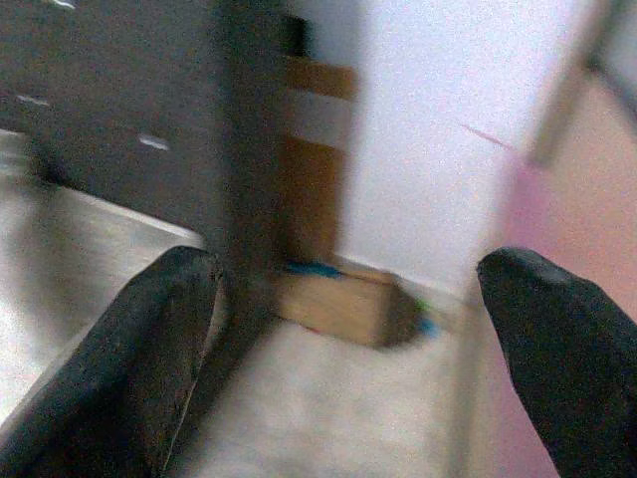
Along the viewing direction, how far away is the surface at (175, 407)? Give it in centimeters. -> That's 7.6 centimeters.
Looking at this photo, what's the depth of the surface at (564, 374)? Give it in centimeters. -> 7.1 centimeters from the camera.
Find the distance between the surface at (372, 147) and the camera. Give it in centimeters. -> About 90.9 centimeters.
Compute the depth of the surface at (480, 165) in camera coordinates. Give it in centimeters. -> Somewhere near 85.4 centimeters.
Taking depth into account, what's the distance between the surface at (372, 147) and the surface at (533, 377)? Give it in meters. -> It's about 0.863 meters.
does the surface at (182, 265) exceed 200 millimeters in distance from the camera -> nope
